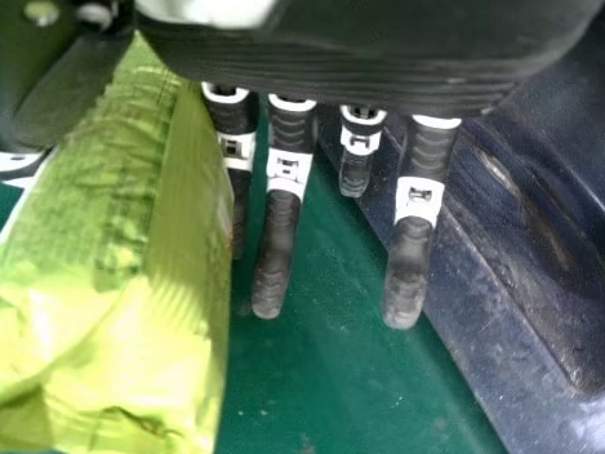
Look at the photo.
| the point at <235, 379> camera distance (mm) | 139 |
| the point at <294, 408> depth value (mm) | 143 |
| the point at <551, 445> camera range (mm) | 154 |
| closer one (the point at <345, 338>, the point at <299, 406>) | point at <299, 406> |
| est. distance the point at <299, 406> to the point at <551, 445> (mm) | 100 |
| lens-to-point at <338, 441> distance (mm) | 143 |
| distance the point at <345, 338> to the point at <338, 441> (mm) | 44 |
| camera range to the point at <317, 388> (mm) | 154 |
